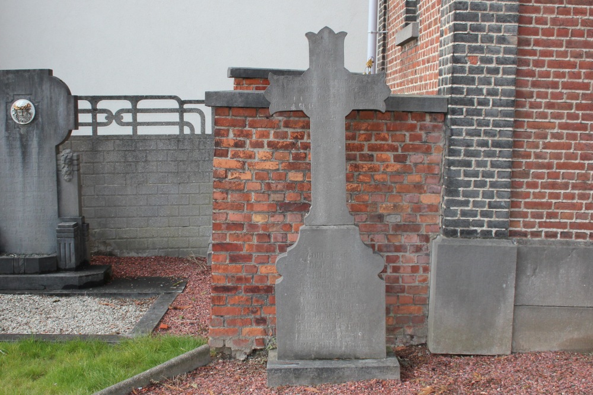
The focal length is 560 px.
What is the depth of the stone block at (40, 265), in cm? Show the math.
Edge pixels: (25, 265), (57, 263)
True size ~ 38.3 cm
Size in pixels = sqrt((57 - 25)**2 + (265 - 263)**2) = 32 px
Depth = focal length * true size / size in pixels = 560 * 38.3 / 32 = 670.2 cm
